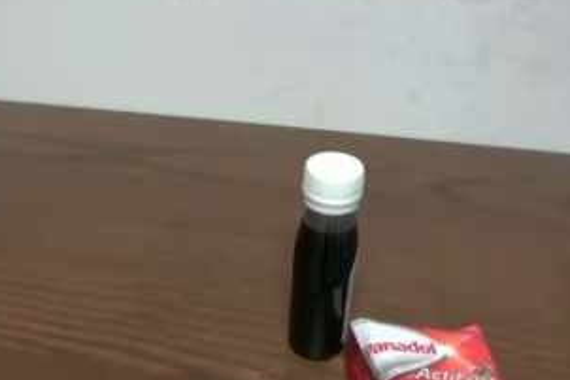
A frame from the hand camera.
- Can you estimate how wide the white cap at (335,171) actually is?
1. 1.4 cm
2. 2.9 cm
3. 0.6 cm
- 2. 2.9 cm
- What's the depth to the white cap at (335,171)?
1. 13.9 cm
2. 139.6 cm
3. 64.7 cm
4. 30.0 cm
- 4. 30.0 cm
